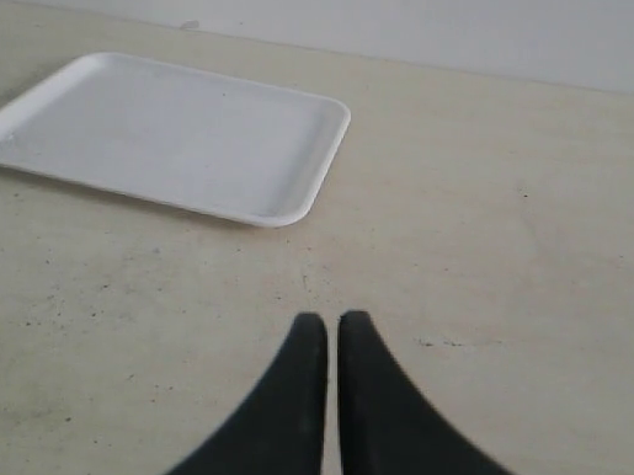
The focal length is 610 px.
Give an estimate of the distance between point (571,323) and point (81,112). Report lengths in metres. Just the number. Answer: 0.410
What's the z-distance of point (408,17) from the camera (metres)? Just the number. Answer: 0.627
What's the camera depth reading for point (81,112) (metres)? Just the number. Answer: 0.511
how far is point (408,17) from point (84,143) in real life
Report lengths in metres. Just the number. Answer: 0.354
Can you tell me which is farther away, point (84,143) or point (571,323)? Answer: point (84,143)
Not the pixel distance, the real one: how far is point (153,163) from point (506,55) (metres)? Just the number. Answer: 0.396
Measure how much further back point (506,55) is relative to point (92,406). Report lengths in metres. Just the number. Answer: 0.331
